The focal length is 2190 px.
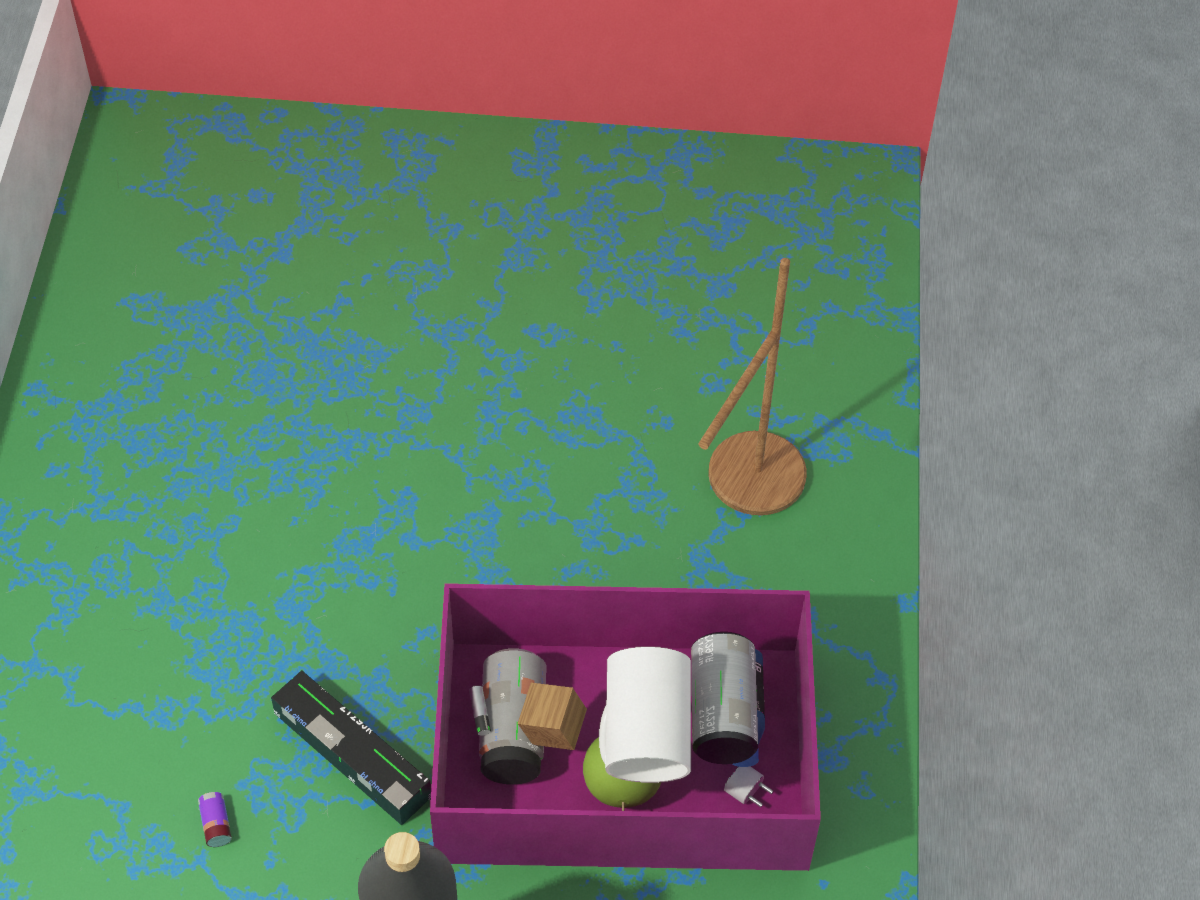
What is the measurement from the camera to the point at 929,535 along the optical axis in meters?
3.328

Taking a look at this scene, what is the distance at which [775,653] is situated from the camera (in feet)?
7.770

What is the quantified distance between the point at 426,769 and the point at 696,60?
38.06 inches

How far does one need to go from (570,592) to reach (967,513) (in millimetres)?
1228

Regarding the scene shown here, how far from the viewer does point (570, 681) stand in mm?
2345

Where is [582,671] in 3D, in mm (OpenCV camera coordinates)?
(-19, 238, 2352)

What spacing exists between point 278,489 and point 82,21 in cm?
69.8

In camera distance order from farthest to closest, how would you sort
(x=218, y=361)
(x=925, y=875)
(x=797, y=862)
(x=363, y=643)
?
(x=925, y=875), (x=218, y=361), (x=363, y=643), (x=797, y=862)

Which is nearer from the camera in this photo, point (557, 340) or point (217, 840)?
point (217, 840)

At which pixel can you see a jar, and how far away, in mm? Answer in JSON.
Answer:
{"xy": [504, 712], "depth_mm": 2248}

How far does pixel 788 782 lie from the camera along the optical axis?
7.482 ft

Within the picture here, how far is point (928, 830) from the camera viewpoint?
304.8cm

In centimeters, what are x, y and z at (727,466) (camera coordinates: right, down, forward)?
(14.5, 1.9, 249.5)

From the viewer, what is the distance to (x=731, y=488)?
8.128 feet

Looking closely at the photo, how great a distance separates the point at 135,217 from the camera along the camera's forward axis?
2.712 metres

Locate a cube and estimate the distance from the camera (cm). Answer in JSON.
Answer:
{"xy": [552, 716], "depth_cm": 219.3}

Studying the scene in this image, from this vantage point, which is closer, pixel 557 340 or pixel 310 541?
pixel 310 541

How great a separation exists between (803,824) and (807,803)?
7.0cm

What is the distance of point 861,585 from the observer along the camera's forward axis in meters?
2.423
